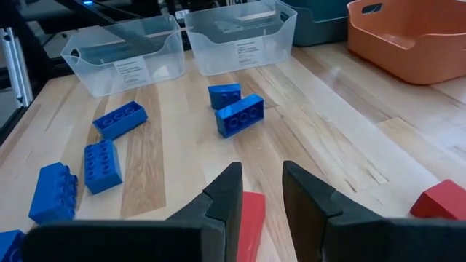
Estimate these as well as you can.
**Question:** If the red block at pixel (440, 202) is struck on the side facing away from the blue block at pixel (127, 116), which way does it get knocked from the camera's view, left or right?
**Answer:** Left.

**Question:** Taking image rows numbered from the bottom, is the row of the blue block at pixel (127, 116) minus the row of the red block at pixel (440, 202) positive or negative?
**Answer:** Positive.

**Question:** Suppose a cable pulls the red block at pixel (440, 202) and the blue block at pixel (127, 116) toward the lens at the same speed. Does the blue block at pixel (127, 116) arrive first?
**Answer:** No.

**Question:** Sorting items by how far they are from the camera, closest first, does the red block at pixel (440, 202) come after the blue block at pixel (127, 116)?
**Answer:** No.

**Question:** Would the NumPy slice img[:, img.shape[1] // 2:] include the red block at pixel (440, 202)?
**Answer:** Yes.

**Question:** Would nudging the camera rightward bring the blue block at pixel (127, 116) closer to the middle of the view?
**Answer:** No.

